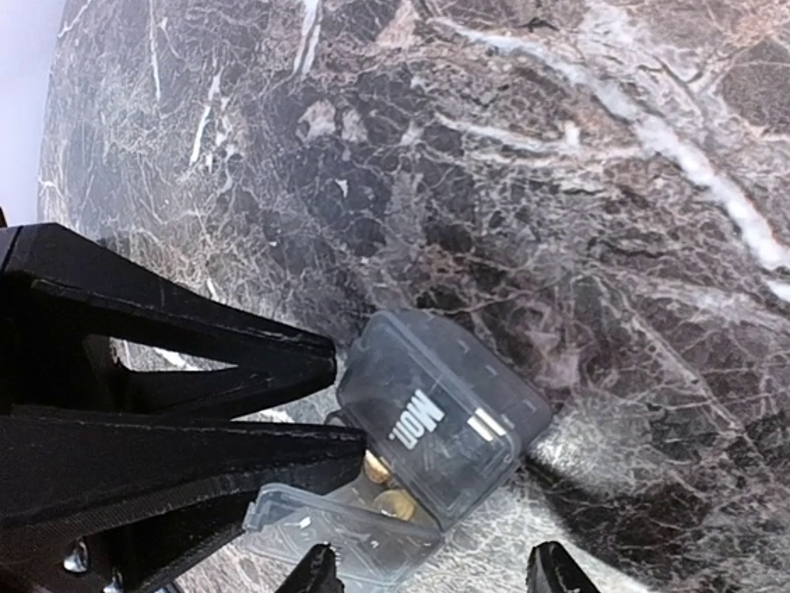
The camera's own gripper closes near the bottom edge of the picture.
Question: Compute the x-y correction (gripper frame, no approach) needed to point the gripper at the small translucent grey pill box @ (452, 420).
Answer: 0.1 in to the right, 1.3 in up

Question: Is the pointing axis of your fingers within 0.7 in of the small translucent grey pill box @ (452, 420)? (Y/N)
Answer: N

